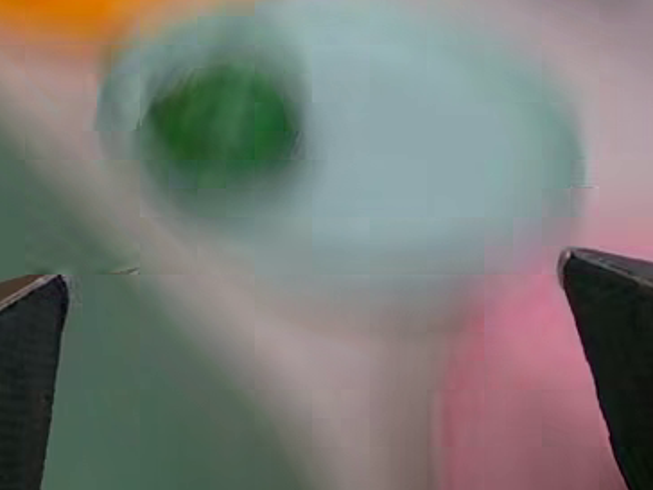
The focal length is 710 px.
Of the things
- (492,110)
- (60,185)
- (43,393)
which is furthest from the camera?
(492,110)

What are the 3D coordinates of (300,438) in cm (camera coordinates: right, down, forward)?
(-0.8, 5.5, 20.1)

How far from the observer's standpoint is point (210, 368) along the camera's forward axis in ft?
0.701

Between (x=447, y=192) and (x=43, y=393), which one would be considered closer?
(x=43, y=393)

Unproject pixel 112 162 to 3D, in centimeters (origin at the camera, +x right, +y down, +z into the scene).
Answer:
(-8.4, -3.3, 27.1)

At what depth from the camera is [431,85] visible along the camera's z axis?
340 mm

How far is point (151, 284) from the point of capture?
235mm

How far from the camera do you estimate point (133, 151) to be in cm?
27.5

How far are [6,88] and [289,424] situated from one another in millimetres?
207

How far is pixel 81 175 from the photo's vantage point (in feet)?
0.874

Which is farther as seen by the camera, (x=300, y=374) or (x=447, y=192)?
(x=447, y=192)

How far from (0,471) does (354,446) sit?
0.140m

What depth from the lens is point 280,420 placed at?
0.669ft

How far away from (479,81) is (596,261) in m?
0.270

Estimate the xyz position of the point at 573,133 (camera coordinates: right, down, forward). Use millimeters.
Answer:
(113, -51, 339)

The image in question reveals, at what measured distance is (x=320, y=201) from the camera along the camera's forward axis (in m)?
0.273

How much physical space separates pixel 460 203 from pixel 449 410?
0.331ft

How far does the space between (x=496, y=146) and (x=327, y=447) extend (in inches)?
6.64

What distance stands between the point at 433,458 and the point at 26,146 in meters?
0.197

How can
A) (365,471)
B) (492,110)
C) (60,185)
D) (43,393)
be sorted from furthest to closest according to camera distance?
1. (492,110)
2. (60,185)
3. (365,471)
4. (43,393)

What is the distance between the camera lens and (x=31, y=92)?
0.992 ft

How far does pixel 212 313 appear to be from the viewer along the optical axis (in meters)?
0.230

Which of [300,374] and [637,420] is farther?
[300,374]
